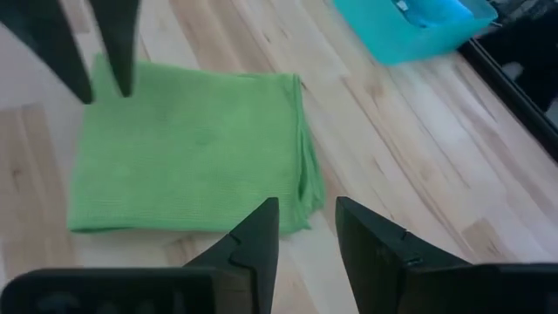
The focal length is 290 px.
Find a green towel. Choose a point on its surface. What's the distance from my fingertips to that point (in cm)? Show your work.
Where the fingertips would meet: at (306, 207), depth ≈ 10.9 cm
Green towel: at (196, 148), depth ≈ 24.6 cm
Forward = object depth − fingertip depth = 24.6 − 10.9 = 13.7 cm
Right of the fingertips ≈ -8.1 cm
Down from the fingertips ≈ -2.7 cm
Total distance = √(forward² + right² + down²) = √(13.7² + (-8.1)² + (-2.7)²) = 16.1 cm
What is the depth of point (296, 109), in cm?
29.5
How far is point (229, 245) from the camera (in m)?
0.068
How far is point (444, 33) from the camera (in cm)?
37.2
